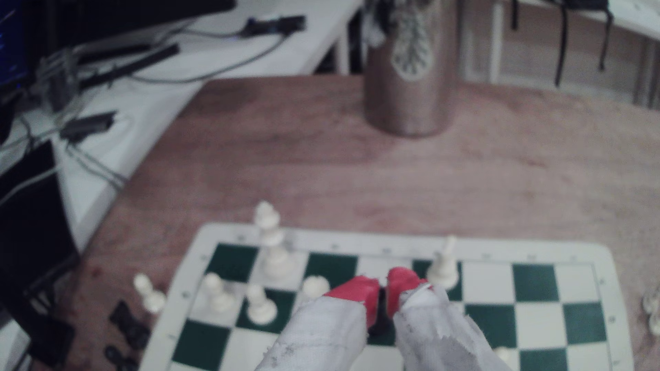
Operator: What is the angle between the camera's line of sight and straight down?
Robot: Around 51 degrees.
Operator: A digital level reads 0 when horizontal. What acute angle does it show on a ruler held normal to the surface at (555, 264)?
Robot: Around 90 degrees.
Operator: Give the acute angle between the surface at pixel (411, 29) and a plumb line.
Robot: Around 7 degrees.
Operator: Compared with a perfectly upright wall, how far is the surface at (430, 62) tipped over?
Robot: Around 8 degrees.
